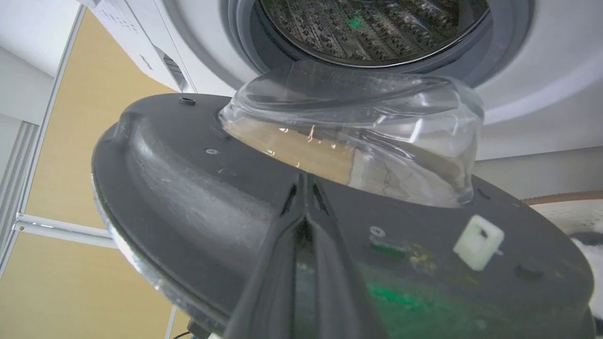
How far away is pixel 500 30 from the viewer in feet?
0.693

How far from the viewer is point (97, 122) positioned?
0.895m

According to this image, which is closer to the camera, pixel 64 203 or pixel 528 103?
pixel 528 103

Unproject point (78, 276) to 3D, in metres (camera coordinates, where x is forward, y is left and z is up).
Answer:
(0.936, 0.946, -0.468)

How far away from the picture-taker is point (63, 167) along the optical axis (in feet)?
2.964

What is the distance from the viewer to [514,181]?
498mm

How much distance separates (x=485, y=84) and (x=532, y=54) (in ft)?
0.207

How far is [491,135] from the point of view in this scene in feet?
1.321

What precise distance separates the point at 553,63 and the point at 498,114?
114 mm

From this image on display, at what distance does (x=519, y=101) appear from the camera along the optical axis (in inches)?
11.74

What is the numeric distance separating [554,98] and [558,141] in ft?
0.588

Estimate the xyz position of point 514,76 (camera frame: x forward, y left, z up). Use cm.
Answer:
(26.2, -25.1, 10.7)

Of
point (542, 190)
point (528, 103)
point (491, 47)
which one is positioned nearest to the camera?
point (491, 47)

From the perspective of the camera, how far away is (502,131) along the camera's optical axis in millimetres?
380

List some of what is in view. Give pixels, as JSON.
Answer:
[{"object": "steel drum", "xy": [367, 28]}]

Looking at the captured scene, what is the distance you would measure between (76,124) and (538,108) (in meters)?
1.370

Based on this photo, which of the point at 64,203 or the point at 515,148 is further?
the point at 64,203

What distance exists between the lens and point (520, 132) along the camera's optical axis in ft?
1.213
